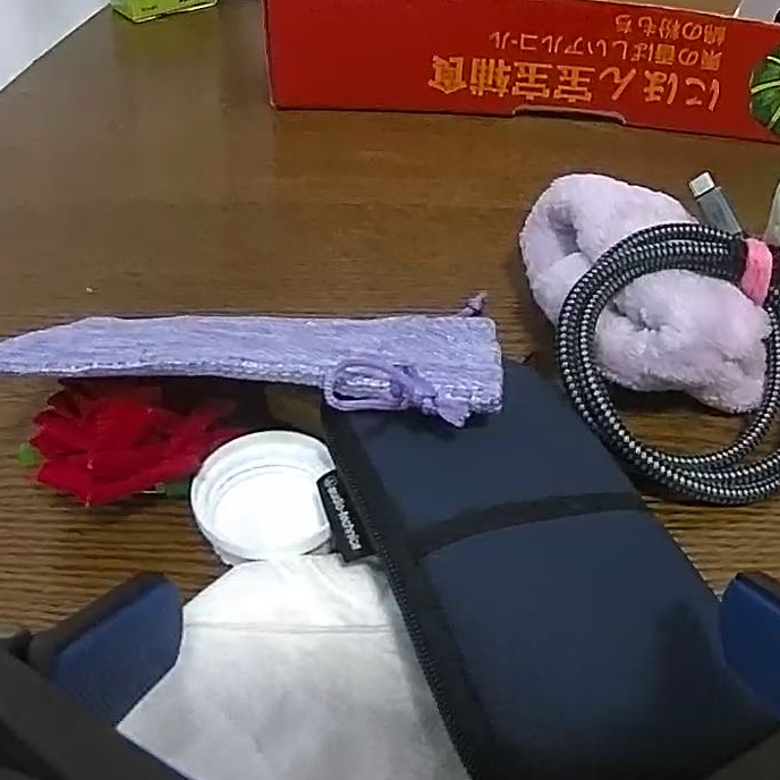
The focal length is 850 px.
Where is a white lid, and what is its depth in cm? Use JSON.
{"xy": [259, 507], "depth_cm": 20.7}
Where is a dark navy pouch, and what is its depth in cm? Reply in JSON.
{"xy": [567, 641], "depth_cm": 16.0}
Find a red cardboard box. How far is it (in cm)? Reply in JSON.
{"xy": [384, 16], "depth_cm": 39.8}
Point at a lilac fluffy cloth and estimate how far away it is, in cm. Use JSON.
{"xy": [680, 328], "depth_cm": 23.9}
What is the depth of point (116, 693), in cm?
10.9
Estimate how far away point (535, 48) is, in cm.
40.7
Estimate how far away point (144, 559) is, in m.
0.210
